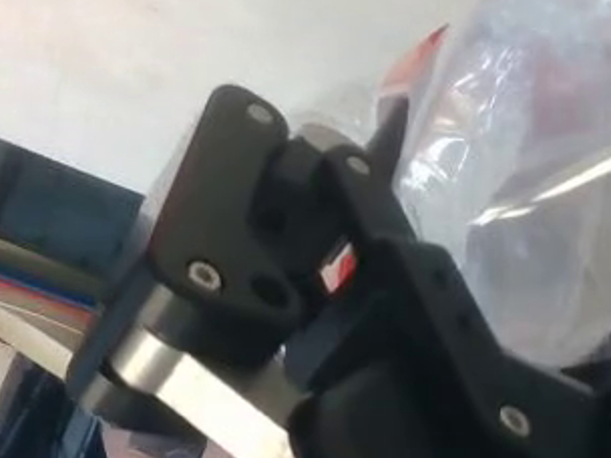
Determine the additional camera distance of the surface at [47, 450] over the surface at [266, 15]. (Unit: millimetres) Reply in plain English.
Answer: The distance from the camera to the surface at [47, 450] minus the distance to the surface at [266, 15] comes out to 4347 mm.
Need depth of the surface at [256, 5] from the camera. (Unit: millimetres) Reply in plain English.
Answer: The distance from the camera to the surface at [256, 5] comes out to 398 mm.
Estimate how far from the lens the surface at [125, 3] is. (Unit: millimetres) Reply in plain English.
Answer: The image puts the surface at [125, 3] at a depth of 432 mm.
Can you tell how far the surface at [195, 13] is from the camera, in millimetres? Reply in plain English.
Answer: The camera sees the surface at [195, 13] at a depth of 418 mm.
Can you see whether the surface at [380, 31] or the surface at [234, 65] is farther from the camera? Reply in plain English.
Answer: Of the surface at [380, 31] and the surface at [234, 65], the one farther from the camera is the surface at [234, 65].
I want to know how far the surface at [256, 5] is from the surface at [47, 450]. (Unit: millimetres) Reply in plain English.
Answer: A straight line from the surface at [256, 5] to the surface at [47, 450] would be 4561 mm long.
